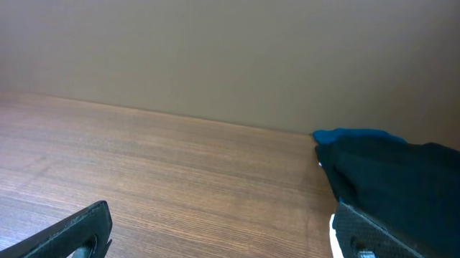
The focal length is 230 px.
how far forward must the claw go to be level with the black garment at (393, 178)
Roughly 18.7 cm.
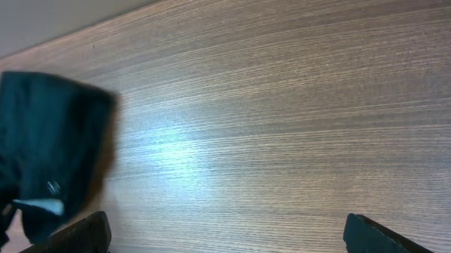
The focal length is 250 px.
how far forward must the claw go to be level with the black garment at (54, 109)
Roughly 28.4 cm.
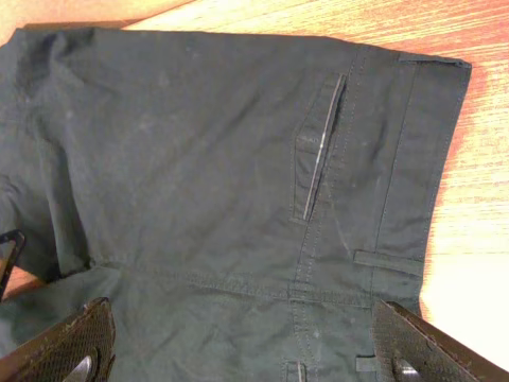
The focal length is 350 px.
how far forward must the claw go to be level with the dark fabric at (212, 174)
Roughly 24.0 cm.
